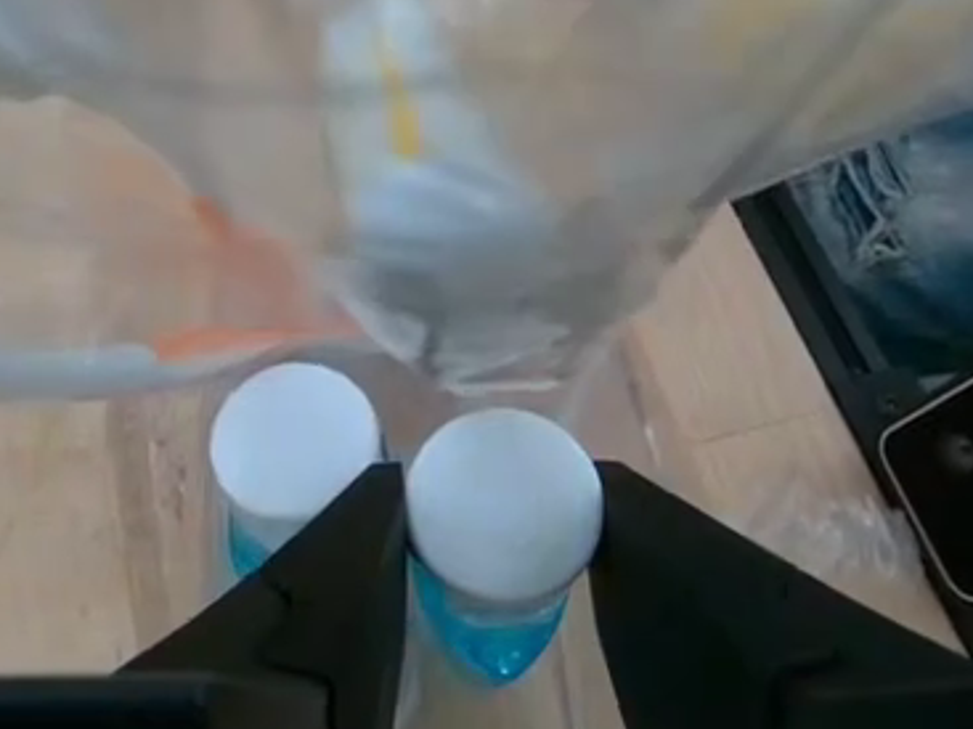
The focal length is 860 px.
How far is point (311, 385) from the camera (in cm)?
12.4
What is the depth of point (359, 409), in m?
0.123
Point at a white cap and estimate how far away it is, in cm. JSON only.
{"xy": [505, 491], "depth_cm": 9.6}
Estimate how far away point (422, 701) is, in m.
0.190
